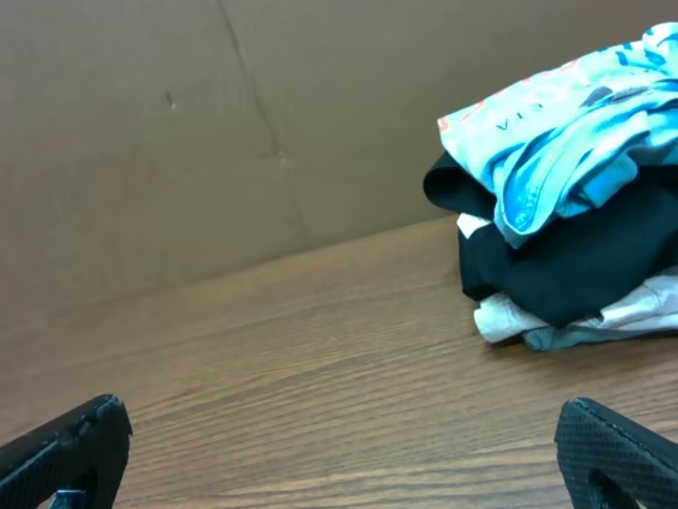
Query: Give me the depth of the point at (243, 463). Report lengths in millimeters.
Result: approximately 339 mm
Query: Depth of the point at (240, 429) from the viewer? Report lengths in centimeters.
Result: approximately 37.2 cm
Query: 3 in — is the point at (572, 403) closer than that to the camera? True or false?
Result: false
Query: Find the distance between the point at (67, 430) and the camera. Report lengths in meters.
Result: approximately 0.076 m
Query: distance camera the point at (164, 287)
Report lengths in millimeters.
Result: approximately 689 mm
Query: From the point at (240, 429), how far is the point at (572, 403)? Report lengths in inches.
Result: approximately 12.9 in
